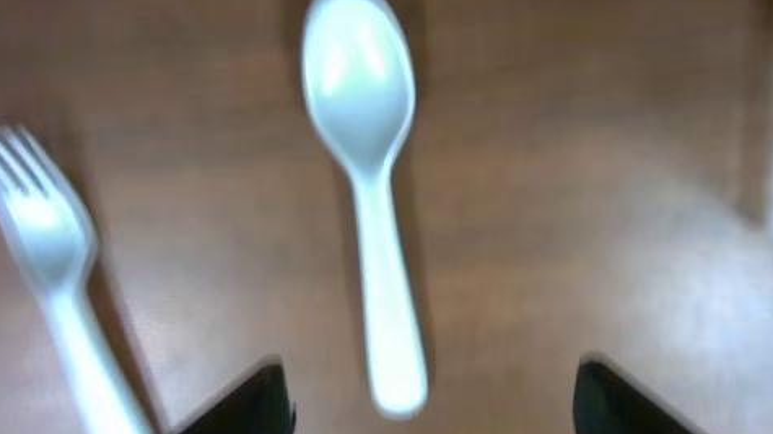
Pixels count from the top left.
Determine the left-right offset of the white fork from the fingertips. Tell me briefly.
Answer: Around 14.6 centimetres to the left.
Check the distance from my fingertips to the white utensil located at <358, 73>. Tell me briefly.
Answer: My estimate: 11.0 centimetres.
How far past the fingertips, in the pointing direction, is the white fork? Tell me briefly.
Answer: About 10.0 centimetres, forward only.
